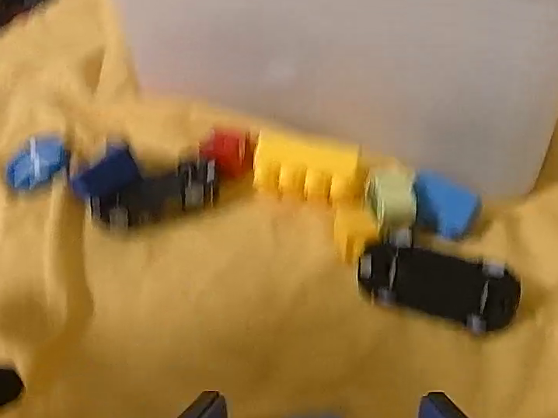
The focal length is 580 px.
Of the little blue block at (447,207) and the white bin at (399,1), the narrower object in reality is the little blue block.
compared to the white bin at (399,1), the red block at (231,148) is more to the left in this shot.
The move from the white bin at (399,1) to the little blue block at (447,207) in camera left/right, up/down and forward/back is 0.9 inches to the right, 3.1 inches down and 1.3 inches forward.
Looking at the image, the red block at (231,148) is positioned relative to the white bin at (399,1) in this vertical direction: down.
